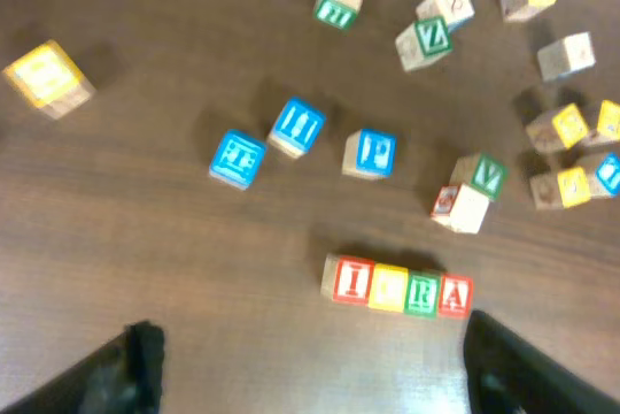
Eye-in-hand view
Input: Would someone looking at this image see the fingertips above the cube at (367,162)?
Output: Nope.
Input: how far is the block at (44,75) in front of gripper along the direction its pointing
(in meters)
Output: 0.178 meters.
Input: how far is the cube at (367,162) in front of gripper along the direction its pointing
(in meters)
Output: 0.205 meters.
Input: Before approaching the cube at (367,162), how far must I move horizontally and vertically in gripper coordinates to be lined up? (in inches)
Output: Right by 2.1 inches, down by 0.9 inches.
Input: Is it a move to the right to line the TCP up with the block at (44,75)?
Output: Nope.
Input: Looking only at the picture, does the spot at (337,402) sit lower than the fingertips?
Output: Yep.
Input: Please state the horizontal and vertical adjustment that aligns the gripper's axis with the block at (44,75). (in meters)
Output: Left by 0.164 meters, up by 0.044 meters.
